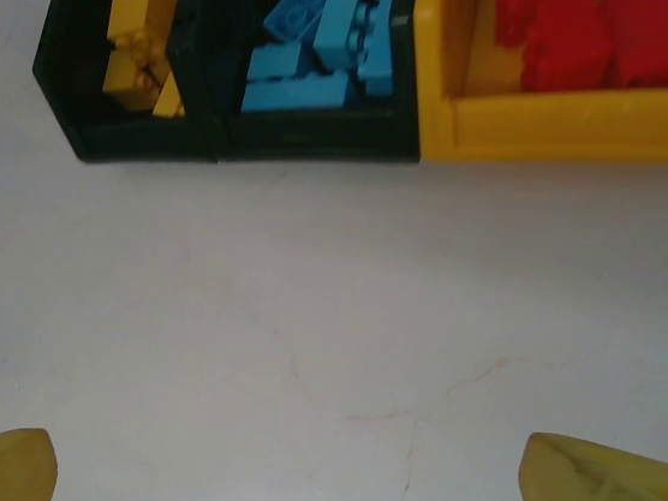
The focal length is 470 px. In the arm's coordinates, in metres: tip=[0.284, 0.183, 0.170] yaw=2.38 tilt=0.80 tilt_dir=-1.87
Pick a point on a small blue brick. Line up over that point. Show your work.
Small blue brick: at (311, 93)
Going straight down, the gripper lands at: (420, 420)
Gap right in the picture ≈ -0.041 m
Gap up in the picture ≈ 0.172 m
Picture right, in the arm's axes = (cos(yaw), sin(yaw)) = (cos(2.38), sin(2.38)) = (-0.724, 0.690)
Picture up, in the arm's axes = (-sin(yaw), cos(yaw)) = (-0.690, -0.724)
Move = gap right × picture right + gap up × picture up = -0.041 × (-0.724, 0.690) + 0.172 × (-0.690, -0.724) = (-0.089, -0.153) m
Target = tip + move = (0.284, 0.183) + (-0.089, -0.153) = (0.195, 0.030) m
Distance to move = √((-0.089)² + (-0.153)²) = 0.177 m
Lined up before moving (within 0.02 m)? 0.177 ≥ 0.02, so no
